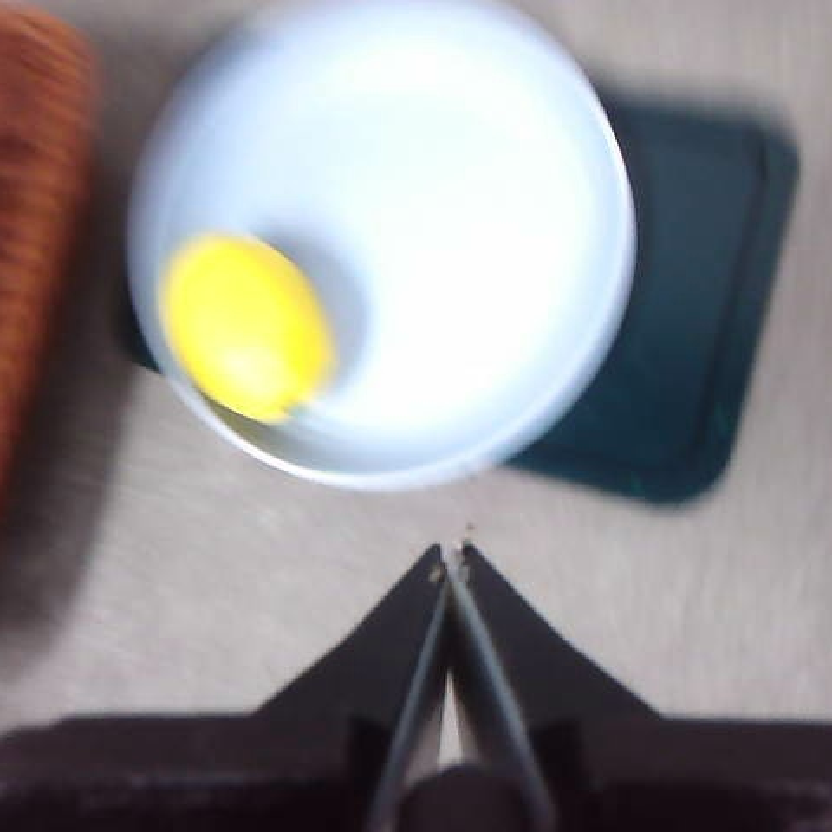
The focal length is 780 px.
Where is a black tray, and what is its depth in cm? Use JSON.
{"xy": [695, 347], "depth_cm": 30.4}
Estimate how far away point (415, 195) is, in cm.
32.5
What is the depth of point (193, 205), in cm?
32.7
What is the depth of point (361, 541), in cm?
32.1
